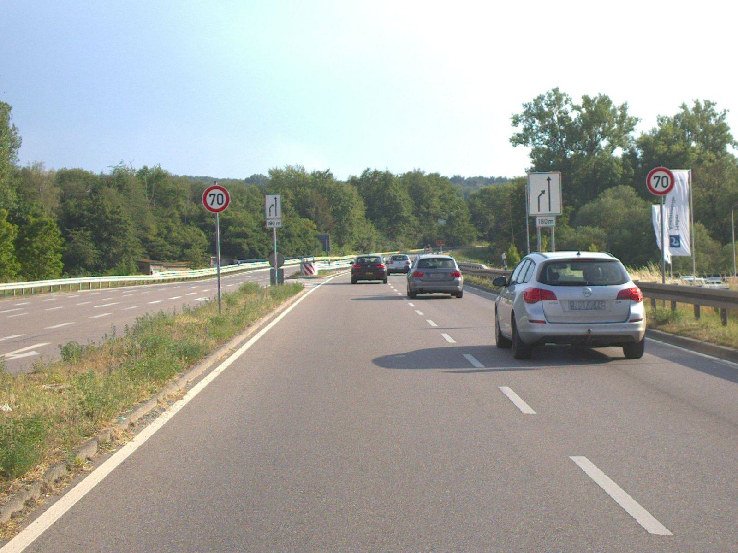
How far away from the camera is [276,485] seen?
10.4 meters

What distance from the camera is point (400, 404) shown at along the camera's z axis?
15875mm

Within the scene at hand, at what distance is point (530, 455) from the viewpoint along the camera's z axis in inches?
469

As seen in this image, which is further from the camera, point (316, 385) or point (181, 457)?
point (316, 385)

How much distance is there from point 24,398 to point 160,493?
191 inches

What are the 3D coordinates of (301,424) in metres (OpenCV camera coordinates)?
(-0.60, 1.31, 14.16)

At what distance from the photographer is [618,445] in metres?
12.5

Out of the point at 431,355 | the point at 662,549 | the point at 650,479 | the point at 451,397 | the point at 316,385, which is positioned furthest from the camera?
the point at 431,355

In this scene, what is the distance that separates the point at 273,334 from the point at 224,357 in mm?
8122

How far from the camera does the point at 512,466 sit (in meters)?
11.2

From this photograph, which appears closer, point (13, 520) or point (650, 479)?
point (13, 520)

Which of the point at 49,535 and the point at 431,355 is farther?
the point at 431,355

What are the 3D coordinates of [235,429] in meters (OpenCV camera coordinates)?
(-1.17, 1.32, 13.76)

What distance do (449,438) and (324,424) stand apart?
1573mm

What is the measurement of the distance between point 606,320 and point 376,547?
12.5m

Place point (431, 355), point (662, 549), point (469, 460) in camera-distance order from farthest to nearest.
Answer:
point (431, 355) → point (469, 460) → point (662, 549)

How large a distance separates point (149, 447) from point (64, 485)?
256cm

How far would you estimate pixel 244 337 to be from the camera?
1019 inches

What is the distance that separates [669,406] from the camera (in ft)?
50.9

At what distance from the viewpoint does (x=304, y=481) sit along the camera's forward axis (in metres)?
10.5

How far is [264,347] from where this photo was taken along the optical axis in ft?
83.2

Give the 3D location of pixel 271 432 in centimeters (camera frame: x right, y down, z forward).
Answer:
(-83, 132, 1341)

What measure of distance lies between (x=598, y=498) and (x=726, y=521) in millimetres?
1072
